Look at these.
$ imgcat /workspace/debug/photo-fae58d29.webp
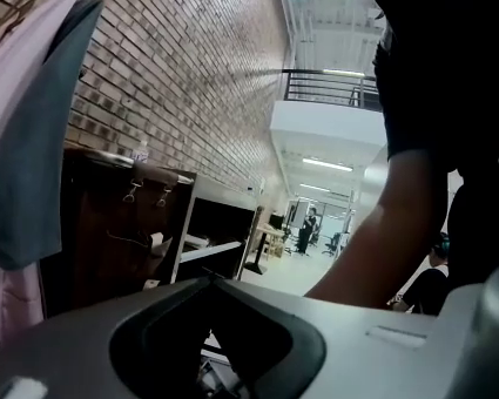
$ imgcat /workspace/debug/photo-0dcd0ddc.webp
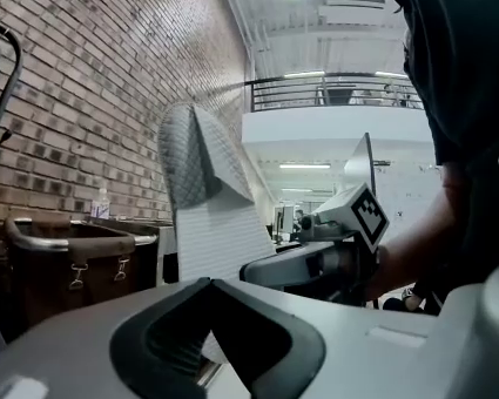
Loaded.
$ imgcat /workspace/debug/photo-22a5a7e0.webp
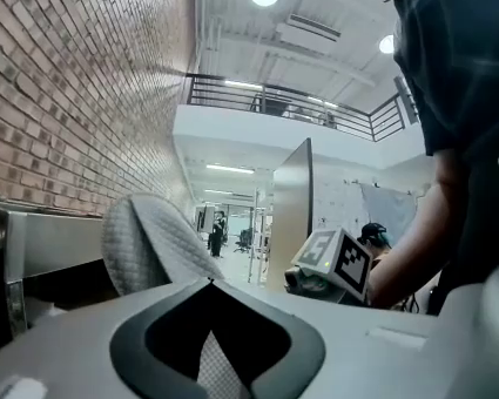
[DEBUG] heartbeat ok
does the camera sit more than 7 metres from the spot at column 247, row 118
No.
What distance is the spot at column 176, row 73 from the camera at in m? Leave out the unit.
2.2
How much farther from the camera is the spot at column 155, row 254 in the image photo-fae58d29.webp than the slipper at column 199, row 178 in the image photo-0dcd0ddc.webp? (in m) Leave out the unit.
0.2
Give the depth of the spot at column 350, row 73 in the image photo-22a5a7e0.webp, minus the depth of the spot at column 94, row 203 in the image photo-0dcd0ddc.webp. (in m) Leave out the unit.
3.6
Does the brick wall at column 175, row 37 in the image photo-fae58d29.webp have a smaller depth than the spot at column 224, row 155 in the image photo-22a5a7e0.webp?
Yes.
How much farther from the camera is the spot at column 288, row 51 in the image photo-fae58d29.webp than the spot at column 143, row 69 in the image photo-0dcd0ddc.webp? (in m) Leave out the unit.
2.8
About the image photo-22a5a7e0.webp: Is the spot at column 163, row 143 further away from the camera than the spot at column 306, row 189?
Yes.
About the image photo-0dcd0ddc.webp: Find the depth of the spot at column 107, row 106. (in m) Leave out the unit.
0.6
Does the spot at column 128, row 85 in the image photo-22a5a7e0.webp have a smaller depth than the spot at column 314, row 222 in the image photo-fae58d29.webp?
Yes.
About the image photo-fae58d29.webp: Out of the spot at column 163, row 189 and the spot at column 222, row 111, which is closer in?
spot at column 163, row 189
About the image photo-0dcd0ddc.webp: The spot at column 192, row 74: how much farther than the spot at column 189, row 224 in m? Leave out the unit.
1.2
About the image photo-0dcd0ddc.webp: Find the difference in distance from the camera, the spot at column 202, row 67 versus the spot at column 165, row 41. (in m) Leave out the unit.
0.6
